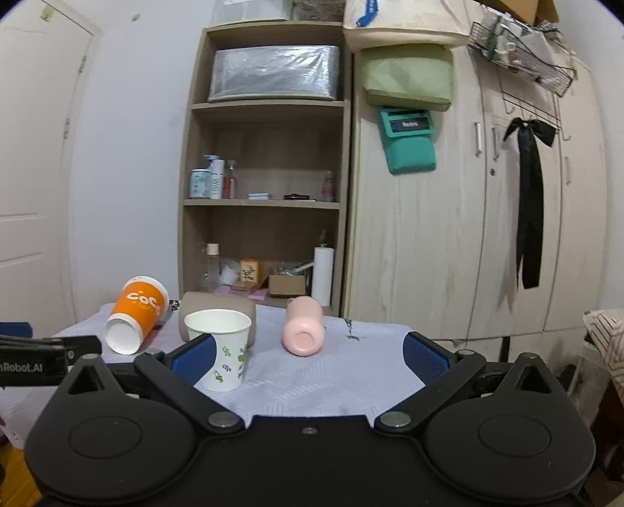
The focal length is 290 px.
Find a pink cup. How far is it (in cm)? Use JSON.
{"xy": [302, 332], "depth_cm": 38.1}
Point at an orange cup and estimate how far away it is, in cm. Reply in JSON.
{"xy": [135, 314], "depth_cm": 34.4}
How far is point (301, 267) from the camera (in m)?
1.000
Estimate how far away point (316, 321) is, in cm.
39.3
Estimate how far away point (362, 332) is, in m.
0.485
